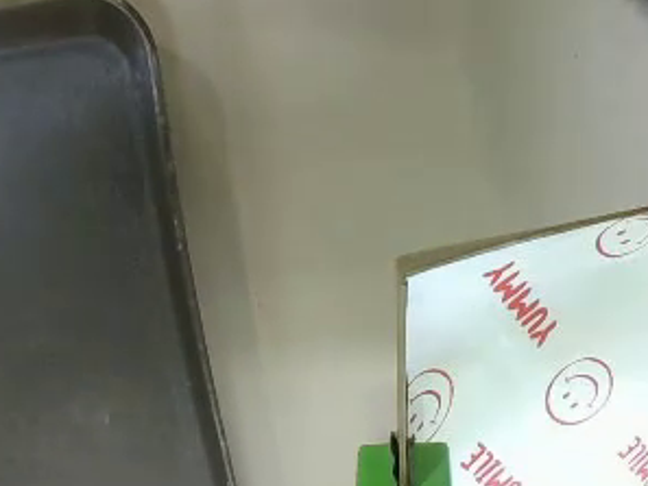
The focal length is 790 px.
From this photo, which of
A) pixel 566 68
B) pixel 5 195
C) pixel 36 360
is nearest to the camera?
pixel 566 68

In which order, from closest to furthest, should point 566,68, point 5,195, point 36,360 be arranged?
point 566,68
point 5,195
point 36,360

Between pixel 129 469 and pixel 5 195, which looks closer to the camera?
pixel 5 195

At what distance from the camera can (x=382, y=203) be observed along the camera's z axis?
34.2 cm

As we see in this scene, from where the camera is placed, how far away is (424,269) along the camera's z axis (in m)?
0.146

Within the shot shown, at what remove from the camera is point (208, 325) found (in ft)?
1.208

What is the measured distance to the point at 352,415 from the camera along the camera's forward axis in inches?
15.01

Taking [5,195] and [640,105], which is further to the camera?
[5,195]

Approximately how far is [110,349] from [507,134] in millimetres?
210

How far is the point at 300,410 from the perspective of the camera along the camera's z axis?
38.2cm

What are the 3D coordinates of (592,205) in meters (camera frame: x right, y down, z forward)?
(0.118, -0.017, 0.336)

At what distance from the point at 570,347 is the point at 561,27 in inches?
8.08

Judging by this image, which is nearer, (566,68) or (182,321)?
(566,68)

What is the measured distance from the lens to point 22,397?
384mm

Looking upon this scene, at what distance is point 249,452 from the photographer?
39.3 cm

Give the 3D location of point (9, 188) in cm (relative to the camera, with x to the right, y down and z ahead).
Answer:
(-14.5, -2.5, 34.5)

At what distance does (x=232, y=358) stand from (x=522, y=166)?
0.162 meters

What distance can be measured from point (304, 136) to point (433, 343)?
0.648 feet

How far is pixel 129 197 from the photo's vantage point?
1.127ft

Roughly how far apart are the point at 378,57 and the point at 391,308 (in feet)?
0.375

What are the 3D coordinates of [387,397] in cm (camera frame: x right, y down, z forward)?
(3.0, 7.5, 37.8)

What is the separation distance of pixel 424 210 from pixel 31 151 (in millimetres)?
178

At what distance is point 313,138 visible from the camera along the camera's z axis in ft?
1.094
